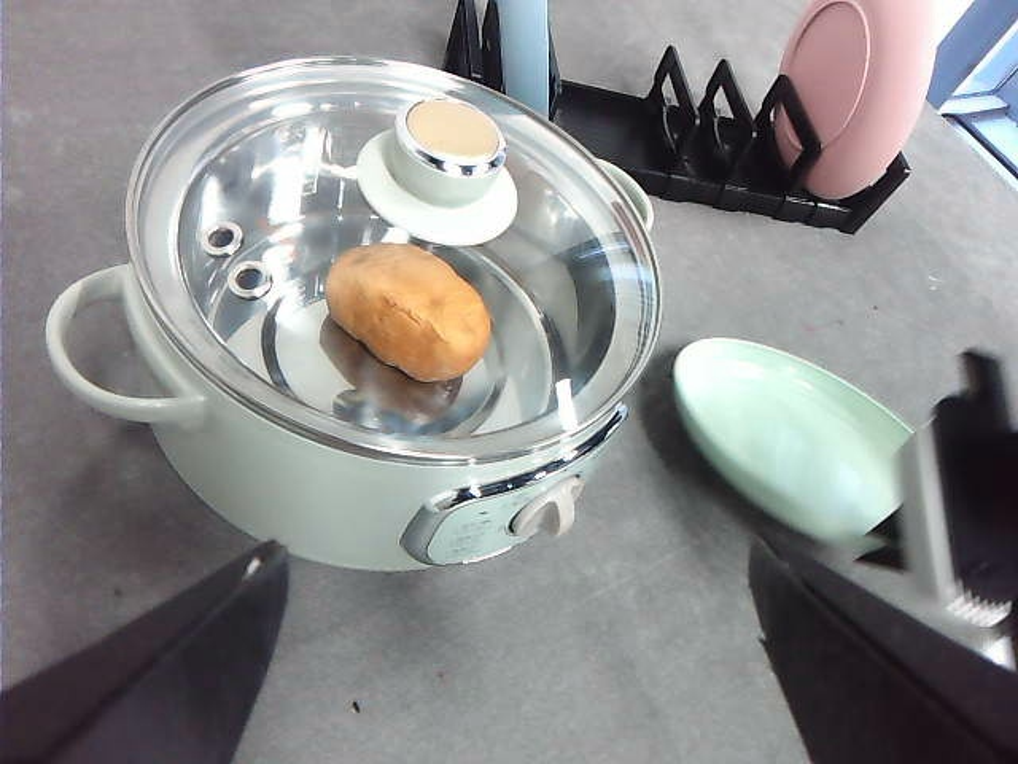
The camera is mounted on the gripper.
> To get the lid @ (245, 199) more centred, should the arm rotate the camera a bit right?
No.
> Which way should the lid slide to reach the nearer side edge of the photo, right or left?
Left.
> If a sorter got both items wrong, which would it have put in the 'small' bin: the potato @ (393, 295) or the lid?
The lid.
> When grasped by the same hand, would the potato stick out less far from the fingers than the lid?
Yes.
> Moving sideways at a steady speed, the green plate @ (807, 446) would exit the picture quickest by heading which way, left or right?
Right.
